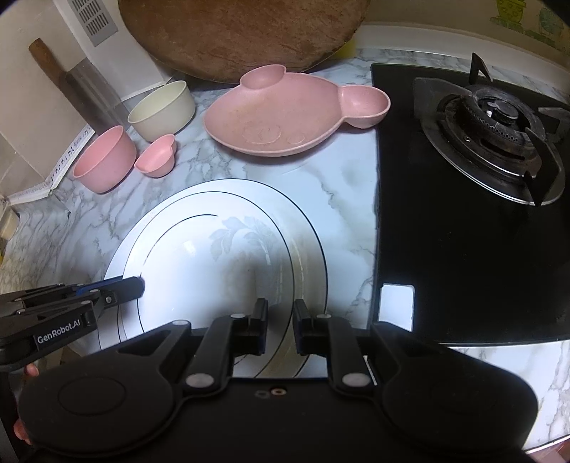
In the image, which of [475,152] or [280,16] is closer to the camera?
[475,152]

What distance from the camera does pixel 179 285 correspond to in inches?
7.40

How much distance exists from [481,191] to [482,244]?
0.06 metres

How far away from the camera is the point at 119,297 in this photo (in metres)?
0.17

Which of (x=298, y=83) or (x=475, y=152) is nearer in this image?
(x=475, y=152)

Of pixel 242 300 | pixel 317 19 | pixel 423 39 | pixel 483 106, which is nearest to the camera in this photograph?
pixel 242 300

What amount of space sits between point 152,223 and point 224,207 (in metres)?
0.07

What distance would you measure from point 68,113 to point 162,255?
421 mm

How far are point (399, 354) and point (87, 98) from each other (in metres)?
0.58

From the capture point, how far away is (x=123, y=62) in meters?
0.35

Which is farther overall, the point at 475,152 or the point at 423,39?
the point at 423,39

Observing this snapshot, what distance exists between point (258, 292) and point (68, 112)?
1.652 feet

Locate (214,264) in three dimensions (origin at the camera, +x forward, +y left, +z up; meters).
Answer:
(0.188, 0.047, -0.016)

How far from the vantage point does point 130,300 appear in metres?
0.17

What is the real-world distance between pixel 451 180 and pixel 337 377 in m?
0.23

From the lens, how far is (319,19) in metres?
0.28

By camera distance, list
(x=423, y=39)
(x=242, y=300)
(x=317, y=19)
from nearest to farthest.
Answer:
1. (x=242, y=300)
2. (x=317, y=19)
3. (x=423, y=39)

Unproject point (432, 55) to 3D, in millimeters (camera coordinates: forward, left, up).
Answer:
(342, -287, 351)

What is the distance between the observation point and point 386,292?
175 millimetres

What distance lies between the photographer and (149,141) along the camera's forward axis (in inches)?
14.54

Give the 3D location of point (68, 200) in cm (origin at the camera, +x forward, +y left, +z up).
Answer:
(36.8, 38.5, 7.6)

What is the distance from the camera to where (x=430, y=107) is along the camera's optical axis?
0.726 ft

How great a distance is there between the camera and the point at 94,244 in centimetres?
30.1
